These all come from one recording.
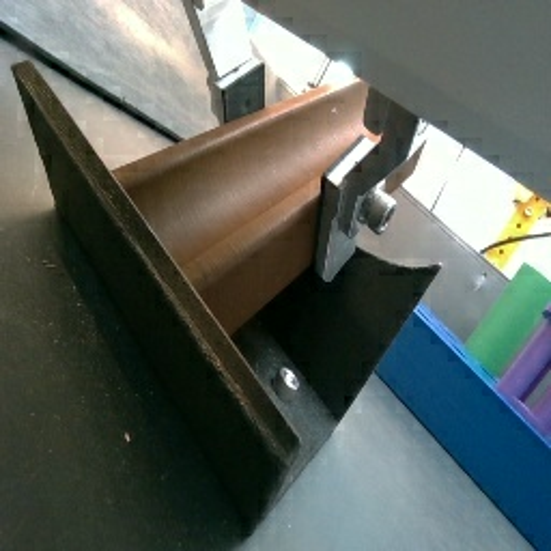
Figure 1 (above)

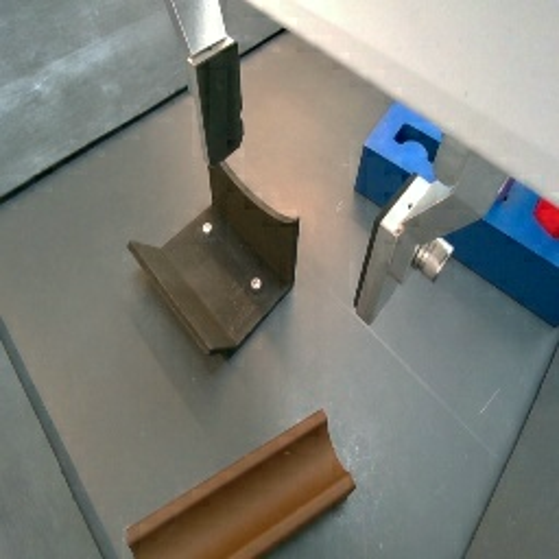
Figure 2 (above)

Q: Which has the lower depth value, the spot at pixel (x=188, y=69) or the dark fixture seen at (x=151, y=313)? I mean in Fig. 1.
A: Of the two, the spot at pixel (x=188, y=69) and the dark fixture seen at (x=151, y=313), the one nearest the camera is the dark fixture seen at (x=151, y=313).
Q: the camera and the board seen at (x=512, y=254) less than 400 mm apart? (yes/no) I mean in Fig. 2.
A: Yes.
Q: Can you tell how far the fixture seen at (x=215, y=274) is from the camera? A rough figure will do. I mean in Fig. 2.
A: The estimated depth of the fixture seen at (x=215, y=274) from the camera is 340 mm.
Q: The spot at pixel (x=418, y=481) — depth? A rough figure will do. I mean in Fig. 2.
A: The estimated depth of the spot at pixel (x=418, y=481) from the camera is 265 mm.
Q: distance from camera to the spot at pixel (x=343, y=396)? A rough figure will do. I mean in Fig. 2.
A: Seen from the camera, the spot at pixel (x=343, y=396) lies at a depth of 294 mm.
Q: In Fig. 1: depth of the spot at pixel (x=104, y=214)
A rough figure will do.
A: The z-distance from the camera to the spot at pixel (x=104, y=214) is 86 mm.
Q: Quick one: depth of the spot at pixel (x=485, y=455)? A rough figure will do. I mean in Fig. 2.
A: The distance from the camera to the spot at pixel (x=485, y=455) is 274 mm.
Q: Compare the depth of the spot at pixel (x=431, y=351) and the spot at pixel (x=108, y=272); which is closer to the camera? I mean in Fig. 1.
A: Between the spot at pixel (x=431, y=351) and the spot at pixel (x=108, y=272), the one more in the foreground is the spot at pixel (x=108, y=272).
